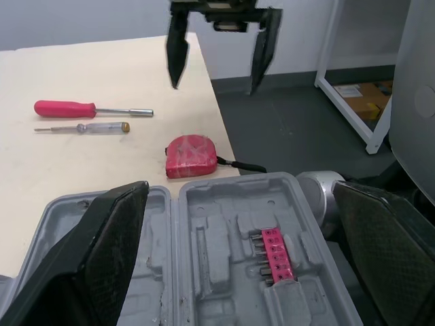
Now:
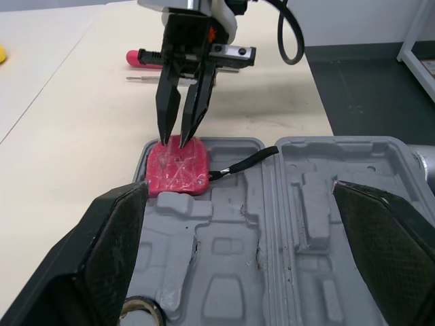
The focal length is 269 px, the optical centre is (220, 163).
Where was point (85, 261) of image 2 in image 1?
on the gripper
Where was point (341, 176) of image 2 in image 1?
[244, 214]
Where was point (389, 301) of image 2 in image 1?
on the gripper
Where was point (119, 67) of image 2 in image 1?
[26, 118]
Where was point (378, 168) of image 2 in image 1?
[276, 201]
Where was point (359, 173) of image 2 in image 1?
[259, 209]
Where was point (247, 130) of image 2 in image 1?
[158, 175]
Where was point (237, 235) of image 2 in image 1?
[142, 291]
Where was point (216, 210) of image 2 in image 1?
hidden
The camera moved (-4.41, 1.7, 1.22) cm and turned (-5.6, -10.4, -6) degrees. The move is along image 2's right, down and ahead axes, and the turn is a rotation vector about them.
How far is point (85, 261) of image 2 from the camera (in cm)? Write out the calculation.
In image 1: it moves with the camera, so can't triangulate
Depth by eye ≈ 5.7 cm
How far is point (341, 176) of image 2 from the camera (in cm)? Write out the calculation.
In image 1: (244, 214)
Lens distortion: small
Corrected for the turn = (244, 214) rotated by (5.6, 10.4, 6) degrees = (290, 193)
Disparity in x = 290 − 341 = -51 px
Pixels from centre = 290 − 220 = 70 px
Depth = (focal length × move right − pixels from centre × move ahead) / disparity = (269 × (-4.41) − 70 × 1.22) / (-51) = (-1186.29 − 85.4) / (-51) = -1271.69 / (-51) = 24.9 cm
